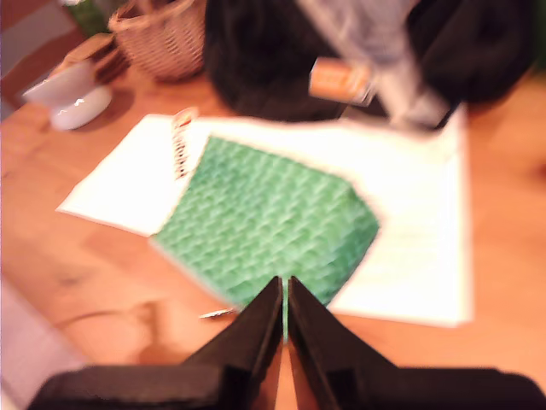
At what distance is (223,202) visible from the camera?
1.302 feet

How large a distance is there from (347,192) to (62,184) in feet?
1.574

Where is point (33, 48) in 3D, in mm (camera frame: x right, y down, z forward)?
(-667, -432, 1051)

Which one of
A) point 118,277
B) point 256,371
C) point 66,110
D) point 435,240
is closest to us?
point 256,371

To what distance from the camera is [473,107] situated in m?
0.418

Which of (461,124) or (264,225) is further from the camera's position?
(461,124)

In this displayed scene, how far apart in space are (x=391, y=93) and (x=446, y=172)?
13.5 centimetres

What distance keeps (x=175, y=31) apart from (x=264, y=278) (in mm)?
486

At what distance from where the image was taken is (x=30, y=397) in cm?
35.2

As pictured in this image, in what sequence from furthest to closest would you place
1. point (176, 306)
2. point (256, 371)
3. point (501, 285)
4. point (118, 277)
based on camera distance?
point (118, 277) → point (176, 306) → point (501, 285) → point (256, 371)

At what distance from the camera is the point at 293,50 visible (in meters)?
0.557

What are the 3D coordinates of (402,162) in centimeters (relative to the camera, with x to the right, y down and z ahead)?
(12.6, -4.5, 39.5)

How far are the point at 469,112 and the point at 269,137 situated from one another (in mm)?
234

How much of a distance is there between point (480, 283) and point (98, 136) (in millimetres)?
621

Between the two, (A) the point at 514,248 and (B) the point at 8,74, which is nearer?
(A) the point at 514,248

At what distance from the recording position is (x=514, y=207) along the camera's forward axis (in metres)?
0.321

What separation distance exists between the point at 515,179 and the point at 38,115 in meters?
0.885

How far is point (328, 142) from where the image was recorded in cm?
45.7

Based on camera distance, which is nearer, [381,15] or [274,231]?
[274,231]

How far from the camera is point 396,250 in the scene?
0.330 m

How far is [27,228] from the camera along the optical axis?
54.7 centimetres

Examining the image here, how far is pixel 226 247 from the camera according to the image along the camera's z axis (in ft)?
1.193

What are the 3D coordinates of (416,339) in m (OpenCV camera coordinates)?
(0.098, 0.094, 0.276)
